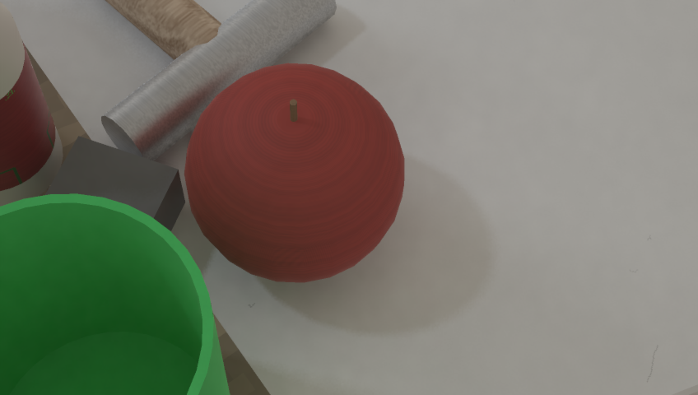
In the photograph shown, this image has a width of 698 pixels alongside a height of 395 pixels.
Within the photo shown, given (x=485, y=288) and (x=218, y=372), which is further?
(x=485, y=288)

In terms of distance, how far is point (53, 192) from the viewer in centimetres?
41.5

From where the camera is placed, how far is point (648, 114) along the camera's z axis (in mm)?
473

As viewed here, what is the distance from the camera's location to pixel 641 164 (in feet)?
1.511

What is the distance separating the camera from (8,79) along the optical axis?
1.256 feet

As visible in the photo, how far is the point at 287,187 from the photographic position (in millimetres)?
371

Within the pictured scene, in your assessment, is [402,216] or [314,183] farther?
[402,216]

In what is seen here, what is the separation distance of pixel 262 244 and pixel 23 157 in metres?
0.107

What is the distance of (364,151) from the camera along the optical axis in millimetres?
380

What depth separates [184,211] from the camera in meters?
0.444

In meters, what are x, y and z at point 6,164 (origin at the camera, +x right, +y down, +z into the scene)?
(-0.130, -0.012, 0.415)

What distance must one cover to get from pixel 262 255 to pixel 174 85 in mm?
95

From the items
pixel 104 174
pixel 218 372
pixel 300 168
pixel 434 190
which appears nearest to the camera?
pixel 218 372

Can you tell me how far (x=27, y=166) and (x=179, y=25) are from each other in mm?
87

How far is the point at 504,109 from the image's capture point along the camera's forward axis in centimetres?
47.2

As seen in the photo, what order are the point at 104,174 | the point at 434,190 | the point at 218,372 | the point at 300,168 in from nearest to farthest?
the point at 218,372, the point at 300,168, the point at 104,174, the point at 434,190

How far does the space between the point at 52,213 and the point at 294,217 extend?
0.083 metres

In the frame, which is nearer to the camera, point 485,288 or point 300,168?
point 300,168

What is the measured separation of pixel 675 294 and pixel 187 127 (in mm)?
206

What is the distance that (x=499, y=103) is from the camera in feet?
1.552

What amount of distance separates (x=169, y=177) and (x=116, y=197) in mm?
22

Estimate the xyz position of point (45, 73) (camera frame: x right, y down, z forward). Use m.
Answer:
(-0.131, -0.054, 0.474)

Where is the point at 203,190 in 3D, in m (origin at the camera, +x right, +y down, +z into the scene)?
(-0.051, -0.002, 0.385)
